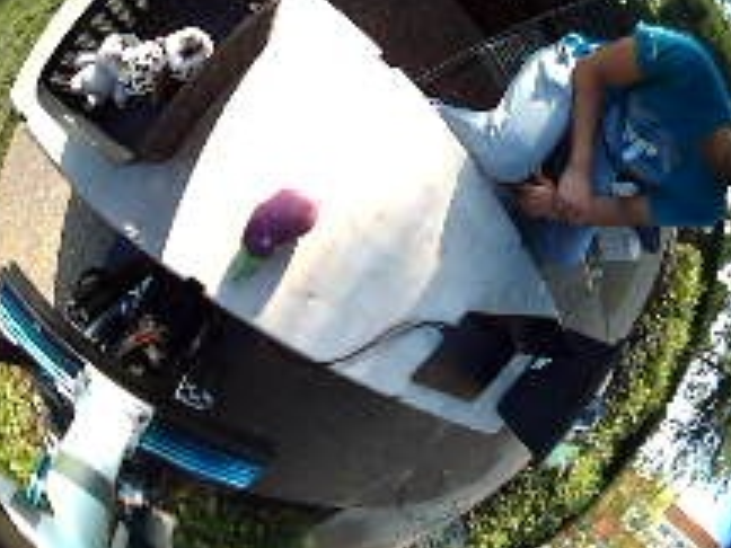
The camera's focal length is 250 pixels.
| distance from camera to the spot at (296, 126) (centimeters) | 39.7 |
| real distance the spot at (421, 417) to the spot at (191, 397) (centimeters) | 156.1 |
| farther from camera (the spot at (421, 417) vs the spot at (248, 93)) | spot at (421, 417) |
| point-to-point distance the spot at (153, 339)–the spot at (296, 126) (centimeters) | 55.7 |
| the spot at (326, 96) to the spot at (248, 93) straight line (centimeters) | 14.1 |
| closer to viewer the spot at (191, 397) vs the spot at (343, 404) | spot at (191, 397) |
